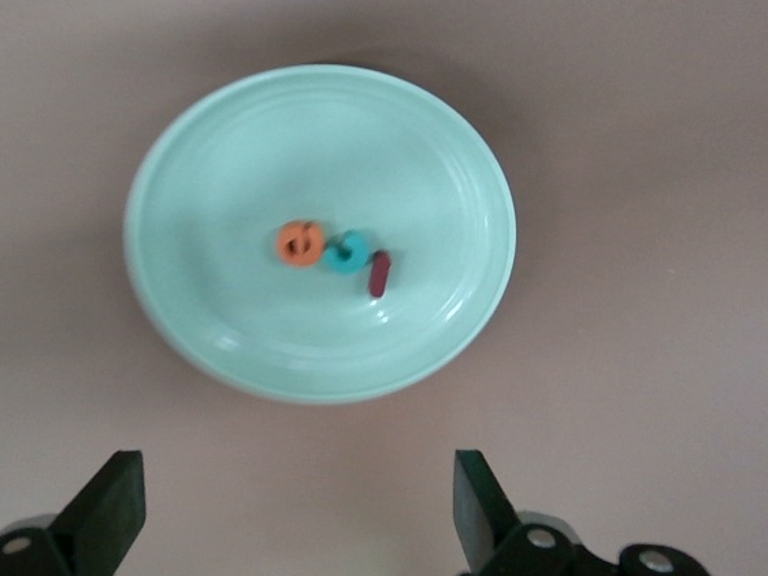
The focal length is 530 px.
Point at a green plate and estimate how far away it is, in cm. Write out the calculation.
Position in the image: (344, 147)
Edge pixels: (125, 233), (514, 233)
Apparent size = 514 − 125 = 389 px
Real size ≈ 19.5 cm
Distance from the camera = focal length × real size / apparent size = 530 × 19.5 / 389 = 26.6 cm
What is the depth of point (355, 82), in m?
0.238
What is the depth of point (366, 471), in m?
0.397
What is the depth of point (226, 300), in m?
0.306
